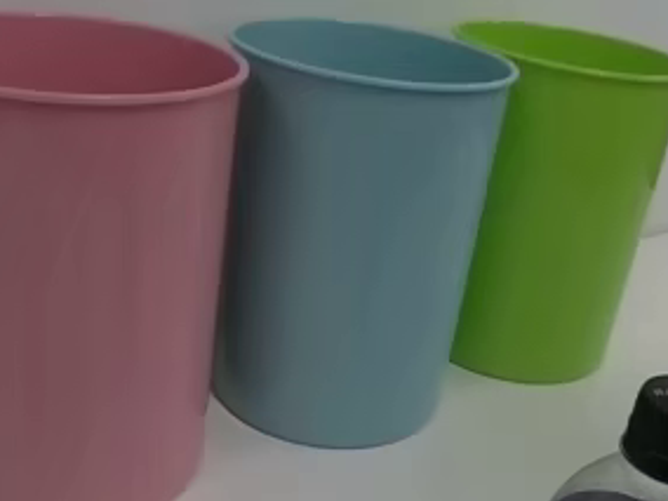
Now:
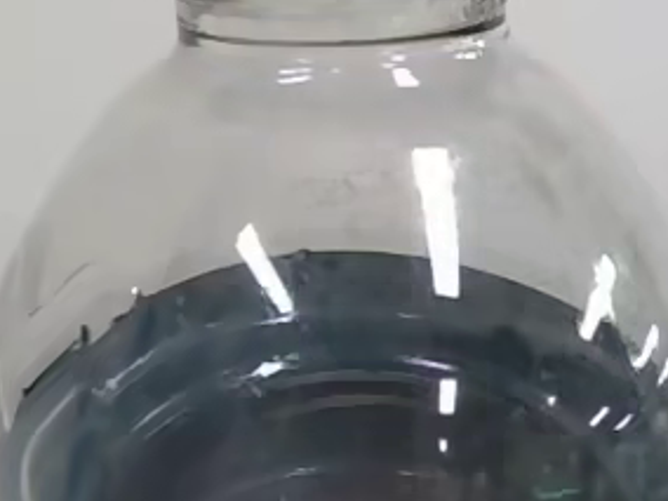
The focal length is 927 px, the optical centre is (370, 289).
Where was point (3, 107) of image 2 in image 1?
out of view
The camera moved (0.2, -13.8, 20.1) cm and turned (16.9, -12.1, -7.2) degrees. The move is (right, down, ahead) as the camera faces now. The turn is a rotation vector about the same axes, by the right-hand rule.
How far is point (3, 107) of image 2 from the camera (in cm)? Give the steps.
In image 1: out of view, so can't triangulate
Depth by eye ~ 27.7 cm
